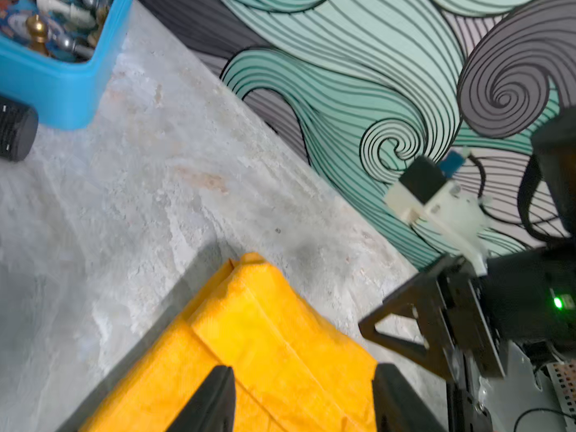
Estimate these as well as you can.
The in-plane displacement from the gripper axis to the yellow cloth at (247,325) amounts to 5 centimetres to the left and 9 centimetres down.
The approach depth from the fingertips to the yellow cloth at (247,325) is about 11 centimetres.
